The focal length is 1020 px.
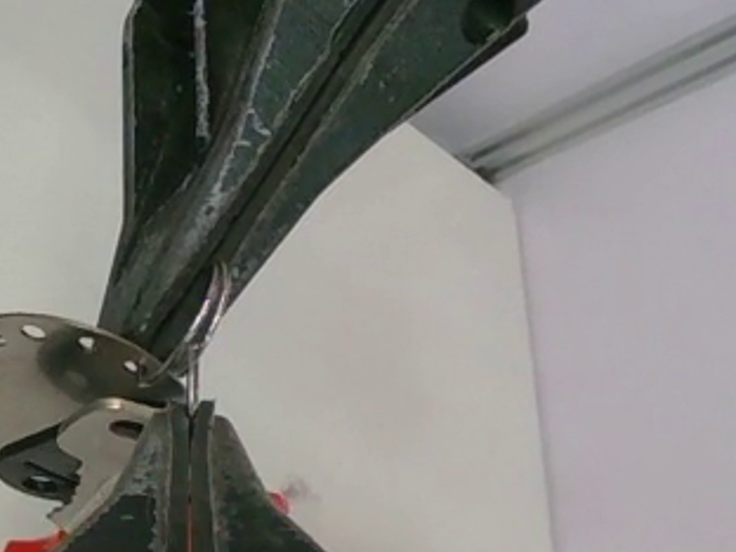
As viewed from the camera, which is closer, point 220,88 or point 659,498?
point 220,88

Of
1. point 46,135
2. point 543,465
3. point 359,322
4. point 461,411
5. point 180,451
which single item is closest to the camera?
point 180,451

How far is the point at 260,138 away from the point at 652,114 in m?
0.848

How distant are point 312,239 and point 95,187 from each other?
0.642ft

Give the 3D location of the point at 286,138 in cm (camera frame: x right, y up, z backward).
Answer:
(-1.4, 2.2, -16.2)

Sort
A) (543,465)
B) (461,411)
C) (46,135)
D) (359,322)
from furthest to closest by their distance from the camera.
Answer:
(543,465) > (461,411) > (359,322) > (46,135)

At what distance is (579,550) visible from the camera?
840 mm

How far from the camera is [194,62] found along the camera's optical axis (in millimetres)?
187

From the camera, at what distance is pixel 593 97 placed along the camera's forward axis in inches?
38.47

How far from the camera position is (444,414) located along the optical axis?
0.790 metres

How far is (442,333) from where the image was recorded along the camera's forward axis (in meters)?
0.827

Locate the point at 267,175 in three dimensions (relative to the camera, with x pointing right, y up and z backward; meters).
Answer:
(-0.017, 0.016, -0.163)

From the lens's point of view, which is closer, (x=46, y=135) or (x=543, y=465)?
(x=46, y=135)

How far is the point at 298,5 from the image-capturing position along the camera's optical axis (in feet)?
0.512

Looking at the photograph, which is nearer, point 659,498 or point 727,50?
point 659,498

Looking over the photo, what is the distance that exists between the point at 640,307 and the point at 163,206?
764 mm

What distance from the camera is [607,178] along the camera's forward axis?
963mm

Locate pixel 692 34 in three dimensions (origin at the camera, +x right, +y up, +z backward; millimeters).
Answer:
(267, 203, -923)

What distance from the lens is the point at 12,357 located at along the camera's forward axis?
0.523 ft

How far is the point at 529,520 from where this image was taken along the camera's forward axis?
830mm

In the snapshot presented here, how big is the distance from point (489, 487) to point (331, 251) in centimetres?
22.3

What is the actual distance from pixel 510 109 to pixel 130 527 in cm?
93.0

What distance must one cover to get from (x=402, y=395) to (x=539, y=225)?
0.305m
